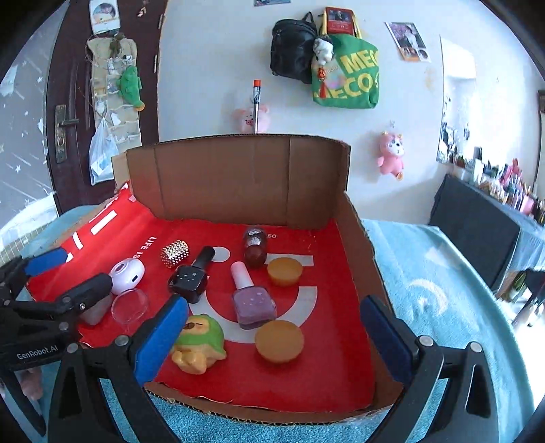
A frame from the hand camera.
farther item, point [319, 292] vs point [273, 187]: point [273, 187]
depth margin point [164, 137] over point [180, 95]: 164 mm
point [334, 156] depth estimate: 251 mm
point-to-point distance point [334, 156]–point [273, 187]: 95 mm
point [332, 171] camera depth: 263 mm
